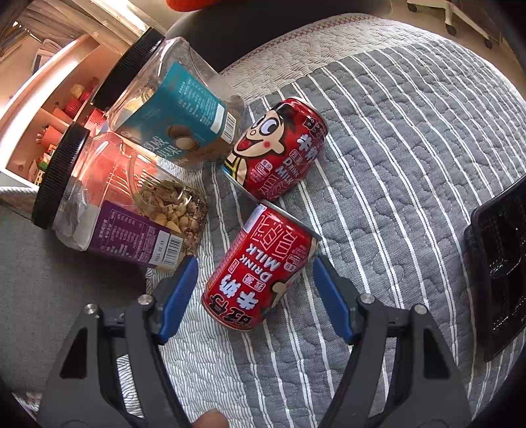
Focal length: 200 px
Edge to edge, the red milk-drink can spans 5 cm.
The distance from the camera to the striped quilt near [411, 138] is 13 cm.
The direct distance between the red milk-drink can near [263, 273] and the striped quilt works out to 17 cm.
